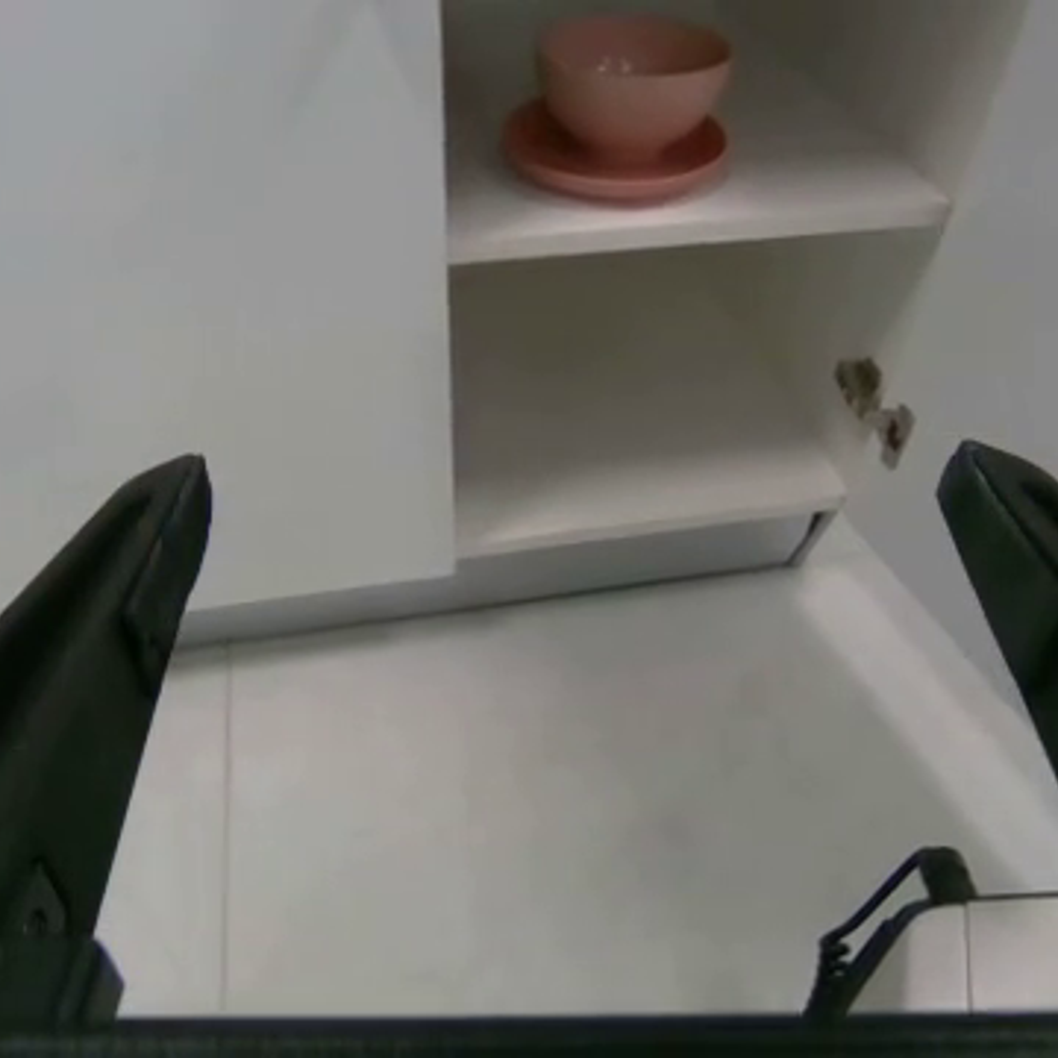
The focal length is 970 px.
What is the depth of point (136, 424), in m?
0.658
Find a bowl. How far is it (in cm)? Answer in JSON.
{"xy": [639, 48], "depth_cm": 75.1}
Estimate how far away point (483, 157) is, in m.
0.717
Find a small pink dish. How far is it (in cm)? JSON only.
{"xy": [548, 157], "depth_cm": 69.1}
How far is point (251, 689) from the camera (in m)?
0.862
